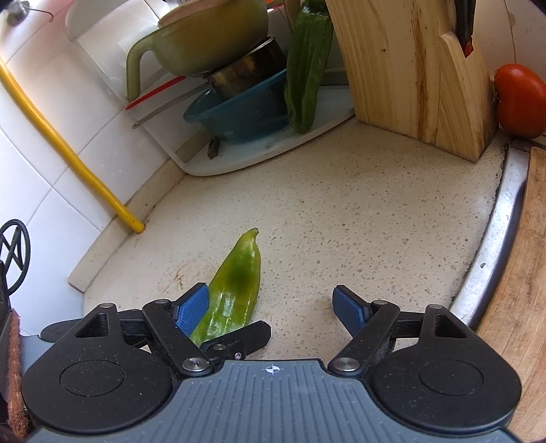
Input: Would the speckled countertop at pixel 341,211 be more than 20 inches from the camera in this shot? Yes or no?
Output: no
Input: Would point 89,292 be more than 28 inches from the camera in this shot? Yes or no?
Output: no
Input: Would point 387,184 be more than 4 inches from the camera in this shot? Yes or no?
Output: yes
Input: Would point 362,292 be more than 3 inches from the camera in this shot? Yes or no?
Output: yes
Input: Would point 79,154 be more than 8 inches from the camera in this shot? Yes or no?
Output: yes
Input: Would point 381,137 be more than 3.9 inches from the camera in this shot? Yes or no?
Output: yes
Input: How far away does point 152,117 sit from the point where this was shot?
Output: The camera sees point 152,117 at a depth of 13.6 inches.
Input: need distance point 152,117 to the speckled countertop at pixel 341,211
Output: Point 152,117 and the speckled countertop at pixel 341,211 are 13.0 inches apart.
